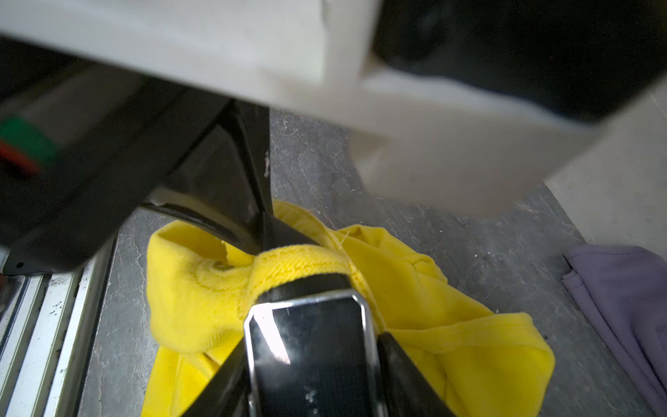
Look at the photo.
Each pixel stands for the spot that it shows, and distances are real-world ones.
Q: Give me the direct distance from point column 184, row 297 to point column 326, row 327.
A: About 72 mm.
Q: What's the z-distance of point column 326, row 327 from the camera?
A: I'd estimate 69 mm.
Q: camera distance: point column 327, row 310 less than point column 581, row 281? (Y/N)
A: Y
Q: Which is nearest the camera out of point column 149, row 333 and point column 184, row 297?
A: point column 184, row 297
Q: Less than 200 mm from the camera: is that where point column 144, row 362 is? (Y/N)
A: N
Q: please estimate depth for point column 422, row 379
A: It's about 70 mm away.
